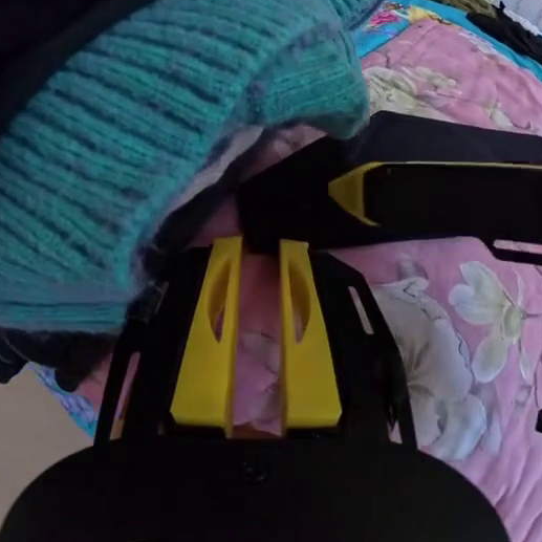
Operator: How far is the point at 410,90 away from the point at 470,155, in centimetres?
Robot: about 13.0 cm
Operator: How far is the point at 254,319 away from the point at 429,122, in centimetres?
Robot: about 25.5 cm
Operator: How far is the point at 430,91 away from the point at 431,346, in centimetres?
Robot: about 32.6 cm
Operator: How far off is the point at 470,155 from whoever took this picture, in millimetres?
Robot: about 235 mm
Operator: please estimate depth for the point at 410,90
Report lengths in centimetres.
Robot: about 29.8 cm
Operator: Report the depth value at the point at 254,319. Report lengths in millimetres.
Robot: about 172 mm
